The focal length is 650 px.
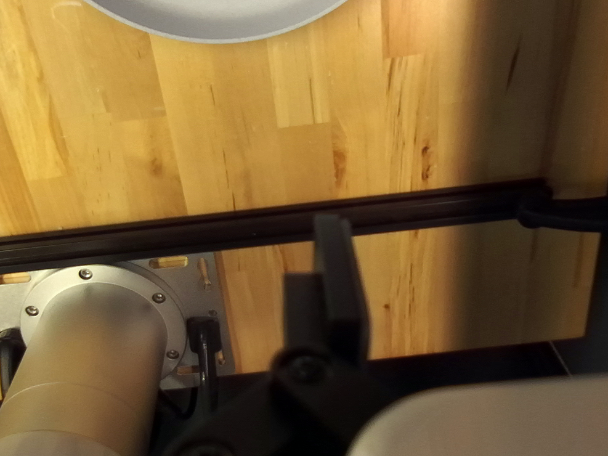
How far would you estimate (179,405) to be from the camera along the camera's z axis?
1.791 feet

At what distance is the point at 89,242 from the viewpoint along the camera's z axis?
46.3cm

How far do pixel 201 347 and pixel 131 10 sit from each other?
0.254 m

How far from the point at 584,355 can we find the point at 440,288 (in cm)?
28.0

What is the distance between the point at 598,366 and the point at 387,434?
0.678m

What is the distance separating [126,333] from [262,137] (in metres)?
0.159

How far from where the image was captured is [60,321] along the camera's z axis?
42.7 cm

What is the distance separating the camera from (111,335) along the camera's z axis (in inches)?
16.44

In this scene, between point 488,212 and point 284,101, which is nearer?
point 284,101

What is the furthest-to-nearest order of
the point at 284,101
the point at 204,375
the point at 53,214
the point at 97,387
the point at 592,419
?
the point at 204,375 > the point at 53,214 > the point at 284,101 > the point at 97,387 > the point at 592,419

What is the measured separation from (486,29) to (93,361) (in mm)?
317

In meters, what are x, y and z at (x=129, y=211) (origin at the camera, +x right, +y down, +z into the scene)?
(-0.124, -0.012, 0.459)

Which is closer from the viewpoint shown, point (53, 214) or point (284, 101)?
point (284, 101)

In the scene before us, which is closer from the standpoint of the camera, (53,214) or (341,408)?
(341,408)

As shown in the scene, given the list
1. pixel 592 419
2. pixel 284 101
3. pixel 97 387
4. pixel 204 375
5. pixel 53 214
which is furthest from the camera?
pixel 204 375

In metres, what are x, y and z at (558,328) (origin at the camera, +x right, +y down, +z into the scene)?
(0.206, 0.082, 0.541)

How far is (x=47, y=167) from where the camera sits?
1.437ft

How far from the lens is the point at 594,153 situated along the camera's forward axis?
462mm

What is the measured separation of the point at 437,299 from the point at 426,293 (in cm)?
1.1

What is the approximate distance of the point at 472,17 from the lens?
410 mm

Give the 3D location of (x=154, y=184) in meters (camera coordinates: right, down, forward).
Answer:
(-0.104, -0.030, 0.450)

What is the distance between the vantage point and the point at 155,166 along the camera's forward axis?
0.443 m

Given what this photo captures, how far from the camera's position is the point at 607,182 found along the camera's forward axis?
47.4 centimetres
